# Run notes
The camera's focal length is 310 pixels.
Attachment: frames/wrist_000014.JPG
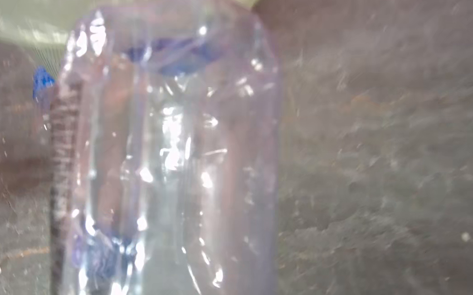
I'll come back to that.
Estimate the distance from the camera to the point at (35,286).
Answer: 319 mm
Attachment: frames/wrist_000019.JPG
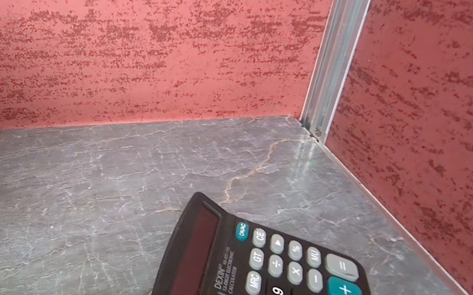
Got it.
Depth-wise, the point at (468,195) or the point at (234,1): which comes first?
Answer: The point at (468,195)
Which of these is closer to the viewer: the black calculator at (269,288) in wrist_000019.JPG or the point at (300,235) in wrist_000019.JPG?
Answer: The black calculator at (269,288) in wrist_000019.JPG
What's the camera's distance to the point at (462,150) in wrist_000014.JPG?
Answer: 360 mm
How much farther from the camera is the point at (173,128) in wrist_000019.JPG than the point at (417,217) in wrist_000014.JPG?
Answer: 101 mm
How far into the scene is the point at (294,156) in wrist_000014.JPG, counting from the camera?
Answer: 375 mm
